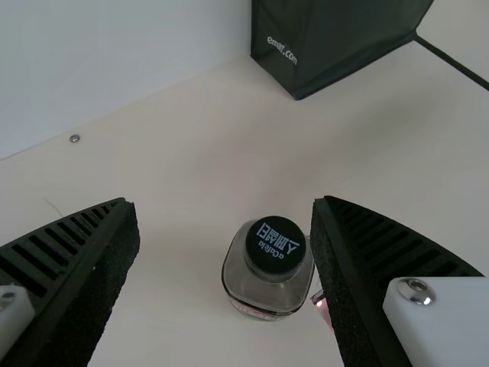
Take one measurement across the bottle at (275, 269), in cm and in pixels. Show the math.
Physical size ≈ 6.3 cm
Edges: (227, 253), (311, 281)
Size in the image = √((311 - 227)² + (281 - 253)²) = 89 px
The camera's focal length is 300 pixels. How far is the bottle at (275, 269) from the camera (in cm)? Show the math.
Distance from the camera = focal length · physical size / size in the image = 300 · 6.3 / 89 = 21.2 cm
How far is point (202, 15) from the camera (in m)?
0.415
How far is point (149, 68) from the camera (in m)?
0.430
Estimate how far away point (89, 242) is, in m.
0.091
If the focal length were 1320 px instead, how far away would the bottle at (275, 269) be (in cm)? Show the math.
Distance from the camera = focal length · physical size / size in the image = 1320 · 6.3 / 89 = 93.4 cm
